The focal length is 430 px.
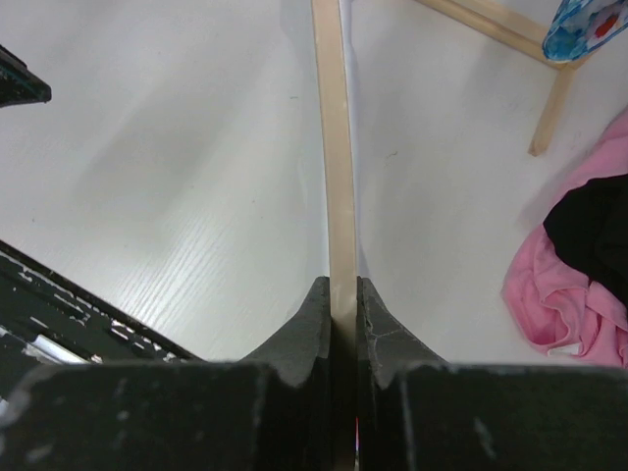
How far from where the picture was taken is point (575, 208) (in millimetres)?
434

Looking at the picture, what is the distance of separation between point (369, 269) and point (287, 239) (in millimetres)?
98

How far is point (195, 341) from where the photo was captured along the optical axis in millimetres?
455

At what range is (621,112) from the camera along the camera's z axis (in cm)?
53.1

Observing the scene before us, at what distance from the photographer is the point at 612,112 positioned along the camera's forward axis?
1.738ft

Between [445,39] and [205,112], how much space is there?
320 millimetres

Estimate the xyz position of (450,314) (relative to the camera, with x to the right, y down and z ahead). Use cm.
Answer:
(15.6, 9.0, 47.0)

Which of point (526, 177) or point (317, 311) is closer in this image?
point (317, 311)

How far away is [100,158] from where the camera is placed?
0.489 meters

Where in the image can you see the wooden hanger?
(333,147)

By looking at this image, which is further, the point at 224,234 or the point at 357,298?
the point at 224,234

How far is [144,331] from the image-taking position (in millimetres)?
456

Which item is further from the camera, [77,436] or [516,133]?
[516,133]

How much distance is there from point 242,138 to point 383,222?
18.9cm

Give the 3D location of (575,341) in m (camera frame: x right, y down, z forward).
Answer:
(0.281, 0.115, 0.431)

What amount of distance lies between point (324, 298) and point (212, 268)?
1.222 feet

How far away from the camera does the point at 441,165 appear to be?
0.505m

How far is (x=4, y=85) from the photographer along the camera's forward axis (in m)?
0.304
